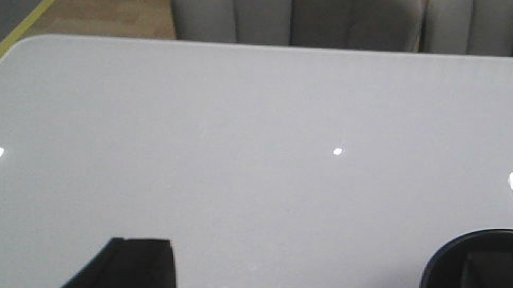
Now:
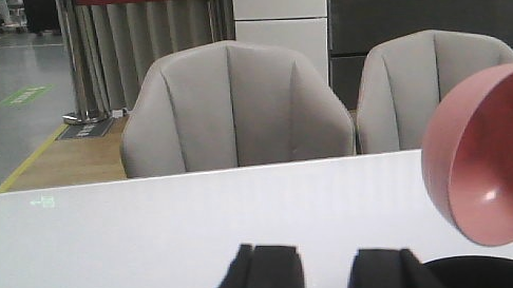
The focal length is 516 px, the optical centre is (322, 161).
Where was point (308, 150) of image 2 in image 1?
[368, 29]
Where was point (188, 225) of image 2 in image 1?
[233, 109]
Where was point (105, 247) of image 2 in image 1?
[147, 120]
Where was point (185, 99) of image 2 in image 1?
out of view
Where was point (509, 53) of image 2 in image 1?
out of view
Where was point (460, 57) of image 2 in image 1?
out of view
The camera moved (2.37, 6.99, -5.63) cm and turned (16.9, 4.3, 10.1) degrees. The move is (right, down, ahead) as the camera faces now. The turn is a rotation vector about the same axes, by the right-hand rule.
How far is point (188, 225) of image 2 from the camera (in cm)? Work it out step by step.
In image 1: (233, 109)
Lens distortion: small
Corrected for the turn = (233, 109) rotated by (-16.9, -4.3, -10.1) degrees = (196, 283)
Parallax in y = 283 - 225 = 58 px
Pixels from centre = 283 - 161 = 122 px
Depth = (focal length * move down - pixels from centre * move ahead) / parallax = (516 * 6.99 - 122 * (-5.63)) / 58 = (3606.84 - (-686.86)) / 58 = 4293.7 / 58 = 74.0 cm
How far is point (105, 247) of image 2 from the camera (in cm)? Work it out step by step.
In image 1: (147, 120)
Lens distortion: small
Corrected for the turn = (147, 120) rotated by (-16.9, -4.3, -10.1) degrees = (106, 312)
Parallax in y = 312 - 247 = 65 px
Pixels from centre = 312 - 161 = 151 px
Depth = (focal length * move down - pixels from centre * move ahead) / parallax = (516 * 6.99 - 151 * (-5.63)) / 65 = (3606.84 - (-850.13)) / 65 = 4456.97 / 65 = 68.6 cm
